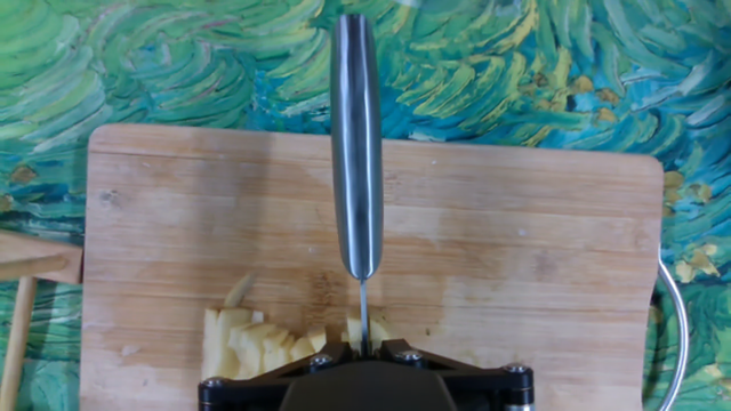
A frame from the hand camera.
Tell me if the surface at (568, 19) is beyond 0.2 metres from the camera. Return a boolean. True
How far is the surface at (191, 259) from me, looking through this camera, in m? Depth: 0.299 metres.
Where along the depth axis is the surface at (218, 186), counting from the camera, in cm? I'd estimate 30.0 centimetres.
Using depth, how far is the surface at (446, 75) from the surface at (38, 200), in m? Best guess: 0.257 metres.
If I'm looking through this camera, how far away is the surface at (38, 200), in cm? I'd estimate 30.6 centimetres.
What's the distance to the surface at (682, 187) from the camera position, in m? Depth: 0.340 metres.
